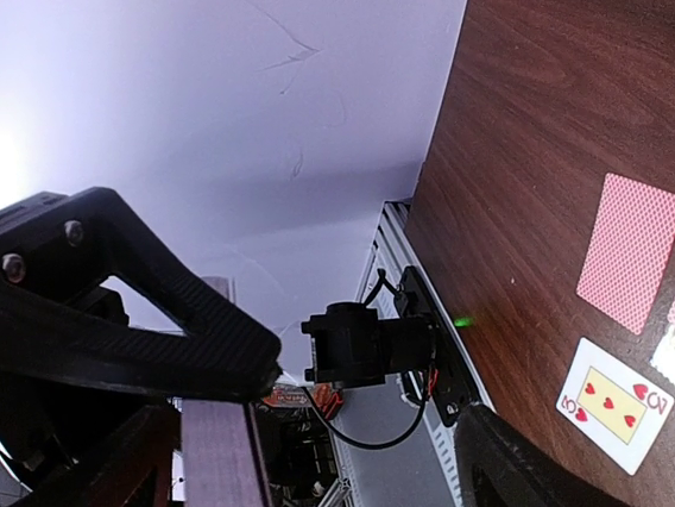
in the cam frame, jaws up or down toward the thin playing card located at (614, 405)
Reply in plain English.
Direction: down.

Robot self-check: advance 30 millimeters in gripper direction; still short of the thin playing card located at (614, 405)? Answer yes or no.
Yes.

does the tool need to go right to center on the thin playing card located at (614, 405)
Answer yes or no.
Yes.

